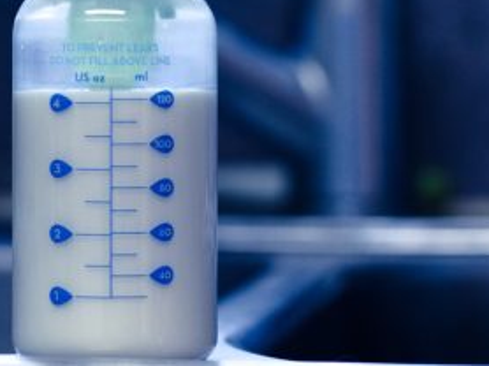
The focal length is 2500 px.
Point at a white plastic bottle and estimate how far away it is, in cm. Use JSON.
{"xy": [113, 92], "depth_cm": 66.3}
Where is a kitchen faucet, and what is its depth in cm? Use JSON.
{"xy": [255, 78], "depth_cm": 97.9}
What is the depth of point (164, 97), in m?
0.664
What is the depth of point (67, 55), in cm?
66.5
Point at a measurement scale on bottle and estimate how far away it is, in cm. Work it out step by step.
Pixel: (116, 192)
Edge pixels: (115, 300), (116, 90)
Span in pixels = √((116 - 115)² + (300 - 90)²) = 210 px
Actual span ≈ 5.5 cm
Distance = focal length · actual span / span in pixels = 2500 · 5.5 / 210 = 65.5 cm
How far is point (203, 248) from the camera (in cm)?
66.9
